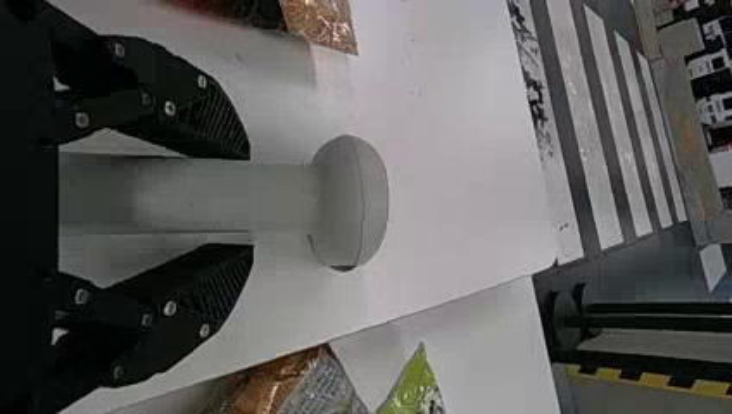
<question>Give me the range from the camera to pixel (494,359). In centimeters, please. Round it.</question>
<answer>41 centimeters</answer>
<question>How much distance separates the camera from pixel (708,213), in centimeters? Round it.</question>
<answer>522 centimeters</answer>
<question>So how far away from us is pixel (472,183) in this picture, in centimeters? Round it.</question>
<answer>36 centimeters</answer>
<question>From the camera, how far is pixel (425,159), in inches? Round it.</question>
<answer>13 inches</answer>
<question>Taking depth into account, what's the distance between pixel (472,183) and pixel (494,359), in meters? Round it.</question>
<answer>0.20 meters</answer>
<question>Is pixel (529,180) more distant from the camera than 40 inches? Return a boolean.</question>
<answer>false</answer>
